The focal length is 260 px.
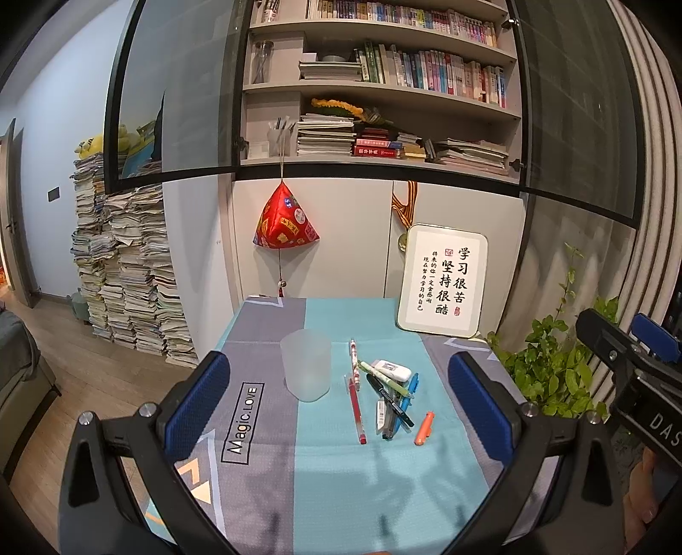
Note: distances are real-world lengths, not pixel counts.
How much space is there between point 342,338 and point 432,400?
23.0 cm

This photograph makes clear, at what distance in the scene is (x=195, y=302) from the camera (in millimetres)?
868

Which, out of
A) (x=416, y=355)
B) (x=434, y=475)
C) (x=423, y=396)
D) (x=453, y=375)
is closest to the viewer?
(x=453, y=375)

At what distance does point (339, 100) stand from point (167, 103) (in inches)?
23.25

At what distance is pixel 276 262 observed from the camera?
87.5cm

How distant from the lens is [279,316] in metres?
0.607

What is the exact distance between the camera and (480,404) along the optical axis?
0.079 metres

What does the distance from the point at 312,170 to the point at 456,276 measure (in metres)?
0.537

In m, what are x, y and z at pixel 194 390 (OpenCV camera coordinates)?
(-0.053, 0.040, 0.077)

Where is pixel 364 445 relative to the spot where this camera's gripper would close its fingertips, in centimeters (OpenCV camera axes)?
(3.0, 19.7, 17.9)

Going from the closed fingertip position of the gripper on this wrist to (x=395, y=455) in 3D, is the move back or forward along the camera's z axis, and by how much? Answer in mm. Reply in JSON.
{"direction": "forward", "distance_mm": 161}

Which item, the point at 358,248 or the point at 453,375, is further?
the point at 358,248

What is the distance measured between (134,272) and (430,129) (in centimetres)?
144.3

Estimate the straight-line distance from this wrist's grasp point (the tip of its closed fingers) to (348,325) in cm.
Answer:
46.6

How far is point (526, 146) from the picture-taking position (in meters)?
0.697

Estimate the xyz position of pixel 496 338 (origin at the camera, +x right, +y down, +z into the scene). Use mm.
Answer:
(520, 201, 760)

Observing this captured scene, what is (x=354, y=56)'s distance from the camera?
0.729 metres

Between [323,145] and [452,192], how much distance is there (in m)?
0.451

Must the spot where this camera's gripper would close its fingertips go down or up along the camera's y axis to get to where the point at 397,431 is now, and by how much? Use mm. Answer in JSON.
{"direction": "down", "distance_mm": 188}

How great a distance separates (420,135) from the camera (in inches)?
36.51

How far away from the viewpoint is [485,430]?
0.072m

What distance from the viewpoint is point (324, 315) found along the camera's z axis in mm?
626

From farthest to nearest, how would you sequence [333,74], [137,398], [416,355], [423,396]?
[137,398] → [333,74] → [416,355] → [423,396]

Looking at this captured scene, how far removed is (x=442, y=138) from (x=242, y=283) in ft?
3.255

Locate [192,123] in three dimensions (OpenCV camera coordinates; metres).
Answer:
(-0.467, -0.483, 0.609)

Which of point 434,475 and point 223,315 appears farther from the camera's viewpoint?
point 223,315
